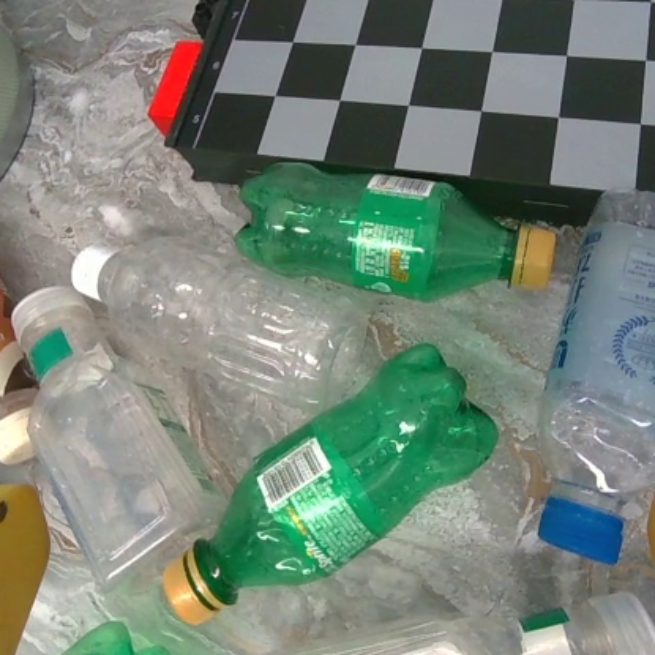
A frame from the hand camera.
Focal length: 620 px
Q1. If image x increased to the left instead, would the x of the green bottle @ column 341, row 480 minus the x of the blue cap @ column 576, row 527 be negative or positive?
A1. positive

Q2. In top-left-origin pixel coordinates, would checking whether the y of the orange cap @ column 537, row 243 exceeds the y of the green bottle @ column 341, row 480 return true?
A2. no

Q3. Suppose the blue cap @ column 576, row 527 stays put and the green bottle @ column 341, row 480 gets nudged toward it. Seen from the camera, does the green bottle @ column 341, row 480 slide left or right?
A3. right

Q4. Would making a life-size cutout of the blue cap @ column 576, row 527 as large as the green bottle @ column 341, row 480 really is require scaling it up?
A4. yes

Q5. Using screen coordinates where y increases downward, is the dy needed to move a cursor from the green bottle @ column 341, row 480 to the orange cap @ column 537, row 243 positive or negative?
A5. negative

Q6. Is a small cleared corner of the counter enough for the blue cap @ column 576, row 527 if it's enough for the green bottle @ column 341, row 480?
A6. yes

